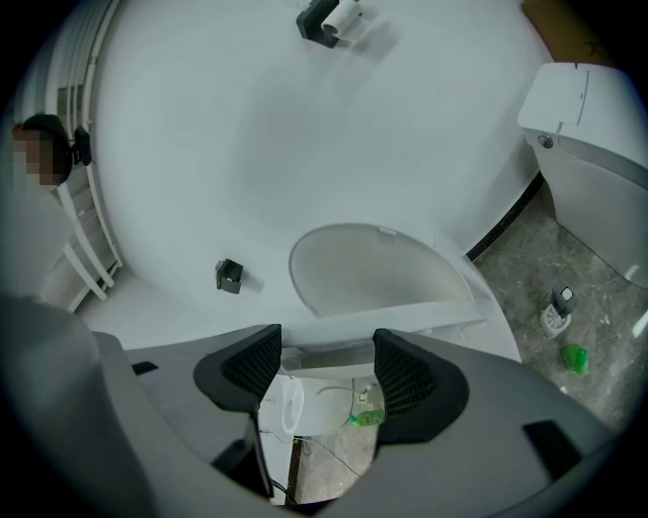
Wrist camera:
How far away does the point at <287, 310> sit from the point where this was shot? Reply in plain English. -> The camera is separated from the point at <287, 310> by 100.6 centimetres.
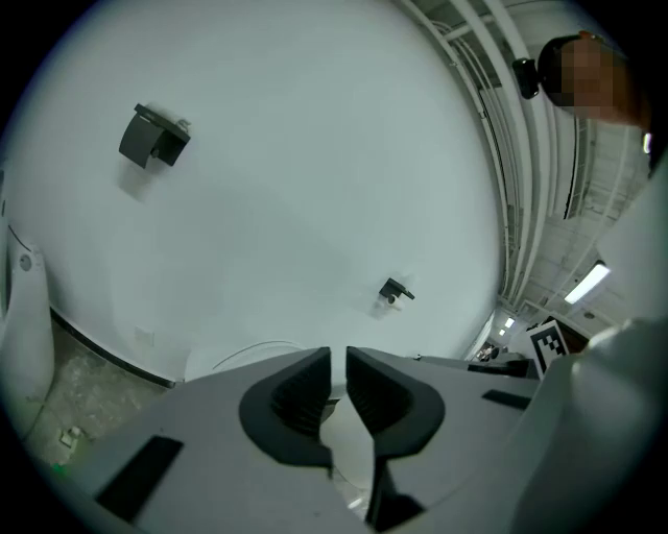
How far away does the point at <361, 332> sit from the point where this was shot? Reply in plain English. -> The camera is separated from the point at <361, 332> by 86.2 centimetres.
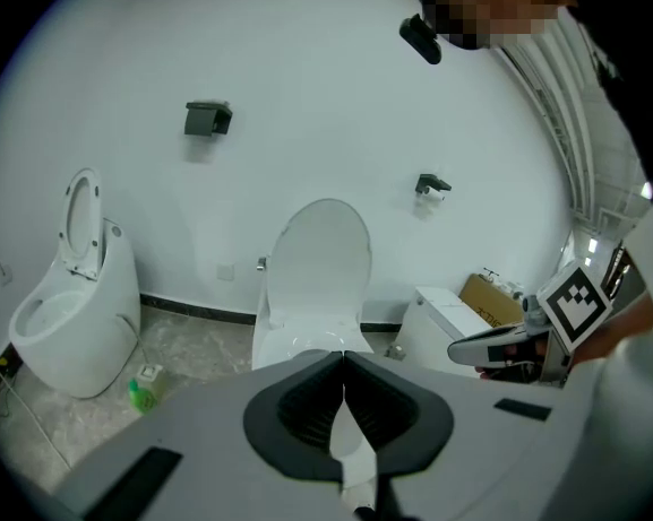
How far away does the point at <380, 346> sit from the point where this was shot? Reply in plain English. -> The camera is separated from the point at <380, 346> by 108.3 centimetres.
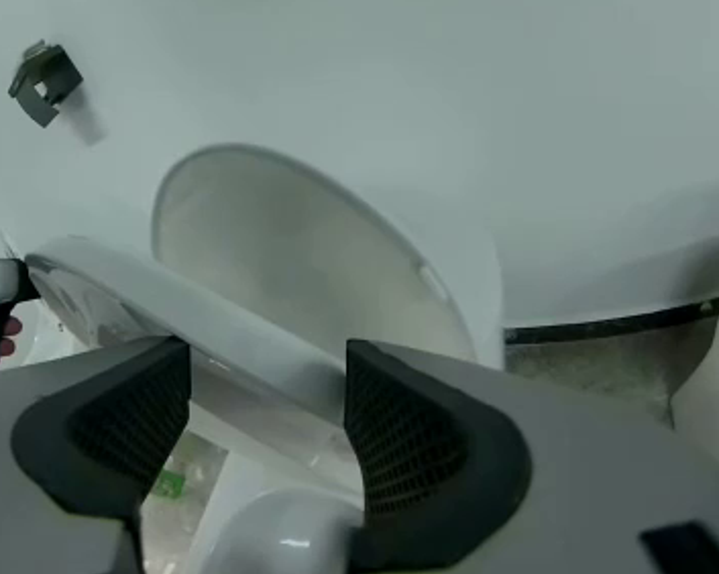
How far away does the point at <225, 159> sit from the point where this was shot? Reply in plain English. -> The camera is separated from the point at <225, 159> by 18.9 centimetres.
